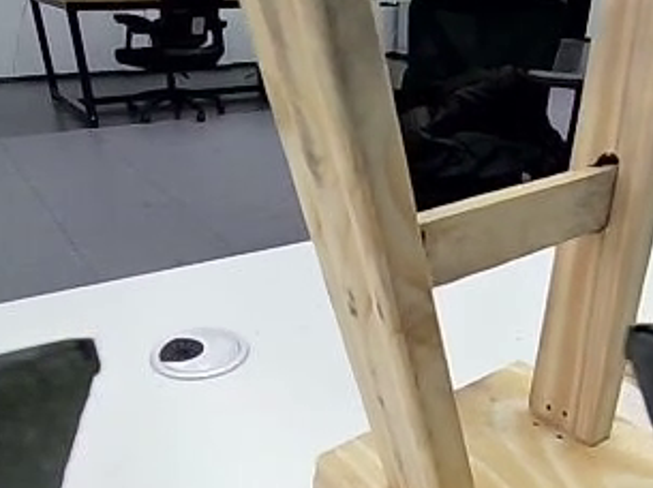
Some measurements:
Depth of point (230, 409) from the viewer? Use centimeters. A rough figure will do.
Around 36 cm
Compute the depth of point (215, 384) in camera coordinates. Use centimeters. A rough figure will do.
Around 38 cm
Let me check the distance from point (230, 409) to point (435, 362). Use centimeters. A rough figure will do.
Around 18 cm
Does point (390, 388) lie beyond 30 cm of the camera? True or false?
False
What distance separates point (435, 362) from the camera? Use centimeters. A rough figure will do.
Around 21 cm
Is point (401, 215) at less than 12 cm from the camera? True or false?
False
